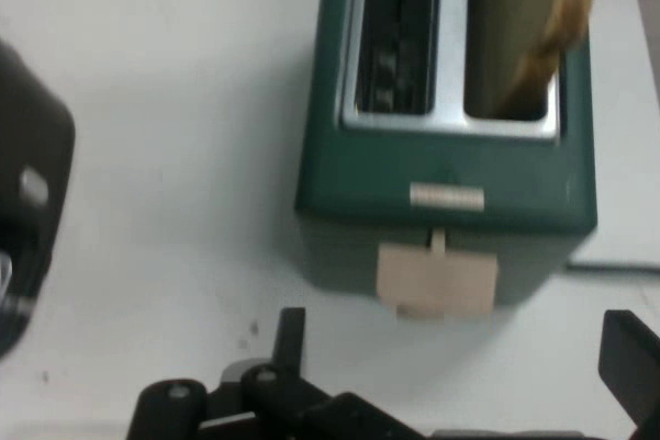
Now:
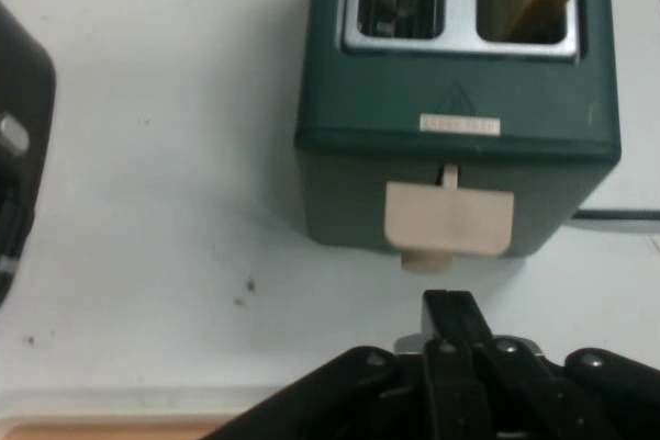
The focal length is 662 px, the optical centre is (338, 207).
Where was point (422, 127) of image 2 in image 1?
[412, 201]
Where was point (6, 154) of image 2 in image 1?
[26, 204]
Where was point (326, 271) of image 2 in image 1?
[326, 317]
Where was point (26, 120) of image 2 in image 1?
[46, 172]
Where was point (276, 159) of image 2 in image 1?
[280, 209]
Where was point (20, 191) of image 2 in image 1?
[39, 238]
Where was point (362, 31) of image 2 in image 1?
[361, 107]
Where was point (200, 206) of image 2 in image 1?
[207, 253]
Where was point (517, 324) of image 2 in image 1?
[508, 372]
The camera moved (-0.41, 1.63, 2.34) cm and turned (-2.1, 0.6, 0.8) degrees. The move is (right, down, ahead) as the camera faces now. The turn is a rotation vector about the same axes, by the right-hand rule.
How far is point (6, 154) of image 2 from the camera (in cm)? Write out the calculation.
Same point in image 1: (26, 204)
Lens distortion: small
Corrected for the turn = (26, 204) rotated by (2.1, -0.6, -0.8) degrees = (17, 184)
Disparity in y = 184 - 154 = 30 px
Pixels from centre = 184 - 207 = -23 px
Depth = (focal length * move down - pixels from centre * move ahead) / disparity = (662 * 1.63 - (-23) * 2.34) / 30 = (1079.06 - (-53.82)) / 30 = 1132.88 / 30 = 37.8 cm
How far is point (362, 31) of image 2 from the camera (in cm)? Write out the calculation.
Same point in image 1: (361, 107)
Lens distortion: small
Corrected for the turn = (361, 107) rotated by (2.1, -0.6, -0.8) degrees = (353, 82)
Disparity in y = 82 - 31 = 51 px
Pixels from centre = 82 - 207 = -125 px
Depth = (focal length * move down - pixels from centre * move ahead) / disparity = (662 * 1.63 - (-125) * 2.34) / 51 = (1079.06 - (-292.5)) / 51 = 1371.56 / 51 = 26.9 cm
